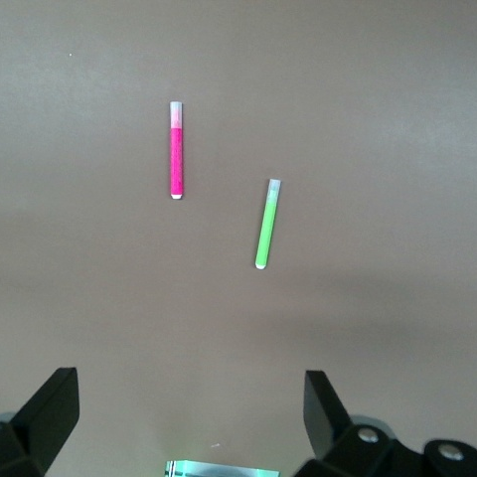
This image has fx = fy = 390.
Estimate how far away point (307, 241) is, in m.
0.570
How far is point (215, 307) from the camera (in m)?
0.591
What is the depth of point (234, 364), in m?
0.610
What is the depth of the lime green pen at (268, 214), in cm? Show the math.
Physical span ~ 13.3 cm
Opposite edges: (259, 269), (275, 179)
Span in the image = sqrt((275 - 259)**2 + (269 - 179)**2) = 91 px
Distance from the camera = focal length * physical span / span in the image = 390 * 13.3 / 91 = 57.0 cm
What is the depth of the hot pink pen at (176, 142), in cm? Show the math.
Physical span ~ 13.3 cm
Opposite edges: (176, 101), (176, 199)
Span in the image = 199 - 101 = 98 px
Distance from the camera = focal length * physical span / span in the image = 390 * 13.3 / 98 = 52.9 cm
